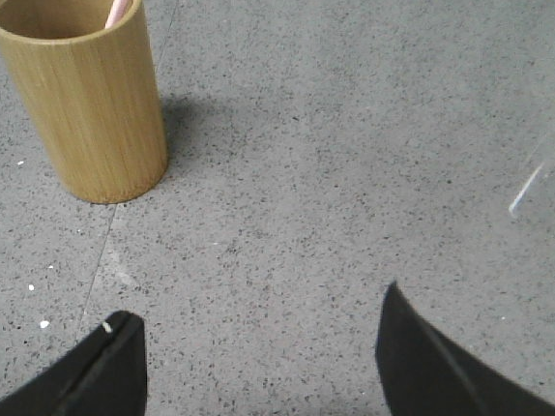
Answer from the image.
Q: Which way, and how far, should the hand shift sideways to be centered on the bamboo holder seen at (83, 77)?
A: Approximately 90 mm left.
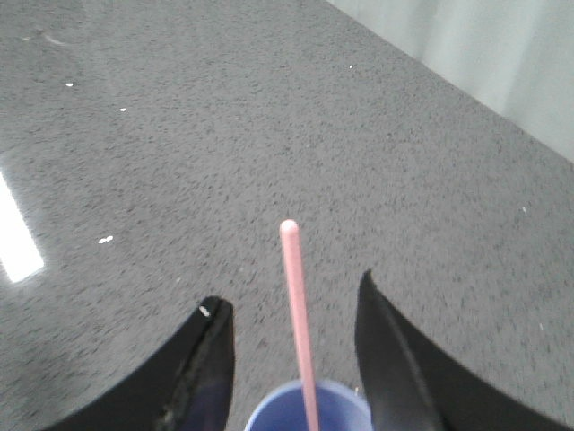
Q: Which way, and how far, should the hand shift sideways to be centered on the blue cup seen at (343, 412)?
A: Approximately 31 mm right.
